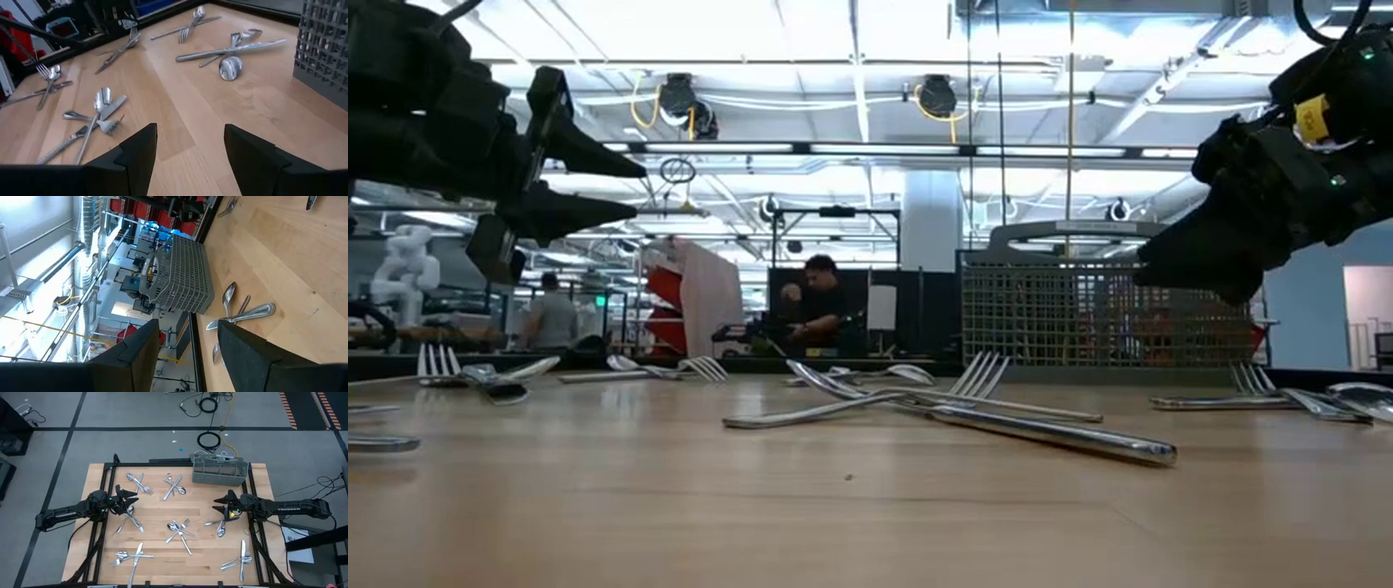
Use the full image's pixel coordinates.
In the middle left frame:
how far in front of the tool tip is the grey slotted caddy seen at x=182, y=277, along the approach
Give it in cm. 38.6 cm
